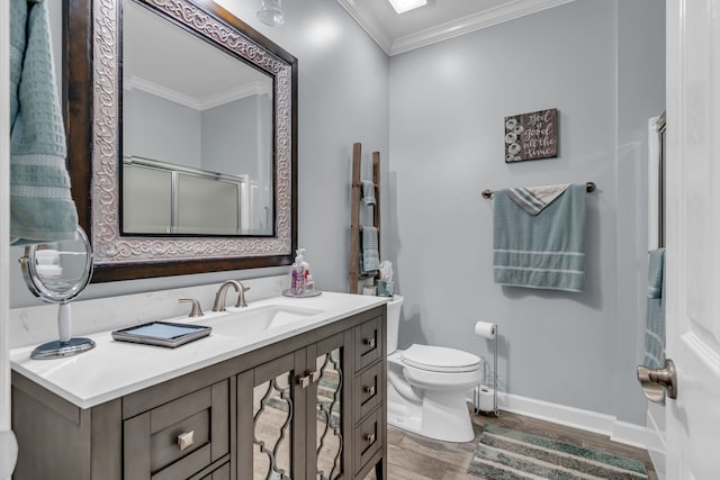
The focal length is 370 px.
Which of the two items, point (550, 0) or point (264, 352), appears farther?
point (550, 0)

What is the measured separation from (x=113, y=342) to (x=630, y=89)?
2.64m

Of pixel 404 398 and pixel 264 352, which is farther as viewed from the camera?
pixel 404 398

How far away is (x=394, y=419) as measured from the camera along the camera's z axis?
226 cm

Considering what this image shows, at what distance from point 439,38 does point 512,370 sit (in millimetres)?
2374

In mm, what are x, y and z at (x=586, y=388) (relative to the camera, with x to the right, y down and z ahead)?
(1368, 896, 2229)

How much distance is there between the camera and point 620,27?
2.06 metres

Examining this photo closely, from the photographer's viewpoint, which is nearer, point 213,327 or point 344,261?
point 213,327

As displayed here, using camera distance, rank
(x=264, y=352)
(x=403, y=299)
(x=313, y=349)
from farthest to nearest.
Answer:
1. (x=403, y=299)
2. (x=313, y=349)
3. (x=264, y=352)

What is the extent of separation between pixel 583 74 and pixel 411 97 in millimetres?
1127

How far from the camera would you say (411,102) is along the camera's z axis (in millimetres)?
2816

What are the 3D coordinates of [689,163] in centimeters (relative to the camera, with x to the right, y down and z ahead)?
(47, -11, 53)

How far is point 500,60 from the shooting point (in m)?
2.48

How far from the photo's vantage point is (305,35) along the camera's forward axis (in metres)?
1.97

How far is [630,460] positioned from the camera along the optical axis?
75.0 inches

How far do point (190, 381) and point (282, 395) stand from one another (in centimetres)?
34

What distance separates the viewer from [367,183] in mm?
2412

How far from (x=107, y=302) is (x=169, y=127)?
2.08 feet

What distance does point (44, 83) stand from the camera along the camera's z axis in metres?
0.60

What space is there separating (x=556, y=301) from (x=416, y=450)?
48.3 inches

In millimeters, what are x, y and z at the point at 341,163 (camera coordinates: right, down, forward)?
(-114, -471, 2271)

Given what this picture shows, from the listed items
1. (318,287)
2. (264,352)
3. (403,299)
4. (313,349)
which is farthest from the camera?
(403,299)

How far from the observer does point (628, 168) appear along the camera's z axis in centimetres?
206
